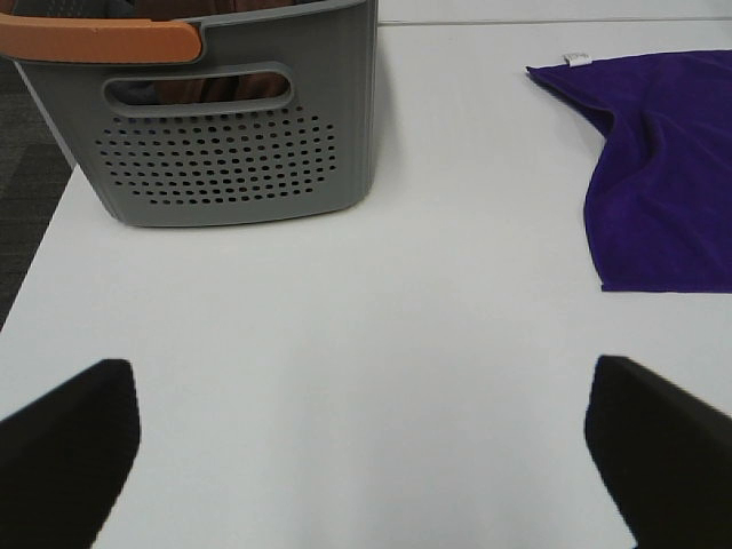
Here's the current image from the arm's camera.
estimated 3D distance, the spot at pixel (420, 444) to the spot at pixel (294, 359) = 0.106 m.
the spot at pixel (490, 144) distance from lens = 0.552 m.
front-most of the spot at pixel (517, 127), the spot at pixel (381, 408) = The spot at pixel (381, 408).
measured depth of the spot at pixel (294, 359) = 0.406 m.
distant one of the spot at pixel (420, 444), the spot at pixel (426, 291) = The spot at pixel (426, 291).
